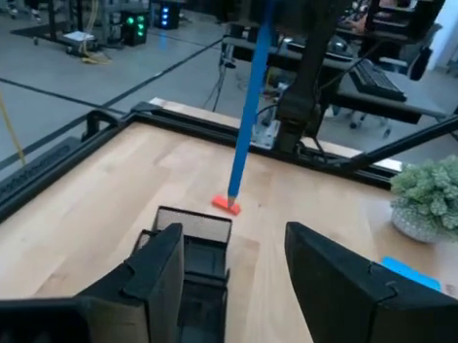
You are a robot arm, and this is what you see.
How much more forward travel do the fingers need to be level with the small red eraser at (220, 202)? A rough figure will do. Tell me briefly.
Looks like 40 cm.

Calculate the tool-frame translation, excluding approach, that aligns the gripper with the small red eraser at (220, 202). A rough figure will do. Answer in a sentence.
Shift 1 cm right and 17 cm down.

